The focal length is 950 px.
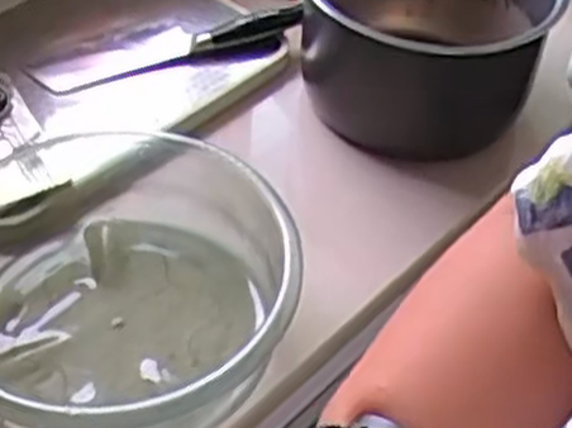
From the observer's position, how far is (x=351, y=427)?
0.330m

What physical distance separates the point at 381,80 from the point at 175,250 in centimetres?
23.7

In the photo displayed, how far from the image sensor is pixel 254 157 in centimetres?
134.3

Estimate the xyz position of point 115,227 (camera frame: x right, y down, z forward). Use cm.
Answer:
(-14.6, 1.1, 80.6)

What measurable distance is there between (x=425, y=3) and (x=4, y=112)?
0.462 metres

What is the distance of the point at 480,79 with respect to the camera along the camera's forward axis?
0.814 meters

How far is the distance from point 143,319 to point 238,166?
0.141 m

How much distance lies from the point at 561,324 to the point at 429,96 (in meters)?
0.507

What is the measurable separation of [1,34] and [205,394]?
600 millimetres

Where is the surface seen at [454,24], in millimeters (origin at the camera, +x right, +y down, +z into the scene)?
(184, -207, 1054)

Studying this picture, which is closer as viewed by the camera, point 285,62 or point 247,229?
point 247,229

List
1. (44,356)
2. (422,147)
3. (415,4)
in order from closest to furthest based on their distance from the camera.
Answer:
(44,356) < (422,147) < (415,4)

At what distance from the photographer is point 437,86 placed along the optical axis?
32.31 inches

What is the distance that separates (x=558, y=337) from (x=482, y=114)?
0.535 metres

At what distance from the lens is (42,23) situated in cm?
103.4

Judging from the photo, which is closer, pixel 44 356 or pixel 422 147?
pixel 44 356

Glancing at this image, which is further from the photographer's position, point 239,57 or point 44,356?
point 239,57

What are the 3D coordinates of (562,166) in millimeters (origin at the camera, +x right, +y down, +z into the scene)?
(92, -16, 322)

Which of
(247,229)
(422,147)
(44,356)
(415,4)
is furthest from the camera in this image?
(415,4)

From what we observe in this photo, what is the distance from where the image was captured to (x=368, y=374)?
0.345 m

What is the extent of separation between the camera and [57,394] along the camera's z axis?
68.6cm

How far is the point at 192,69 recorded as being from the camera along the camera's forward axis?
934mm

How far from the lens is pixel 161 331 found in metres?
0.732
